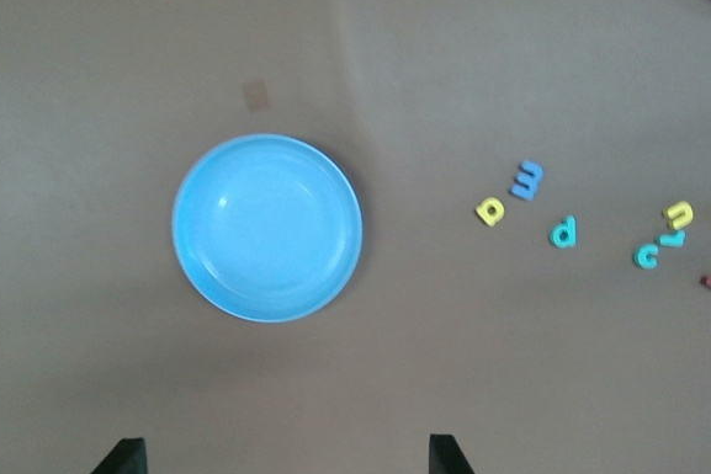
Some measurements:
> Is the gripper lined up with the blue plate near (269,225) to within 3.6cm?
no
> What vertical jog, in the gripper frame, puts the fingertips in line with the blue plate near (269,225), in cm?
7.3cm up
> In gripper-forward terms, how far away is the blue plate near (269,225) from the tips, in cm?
about 36.2cm
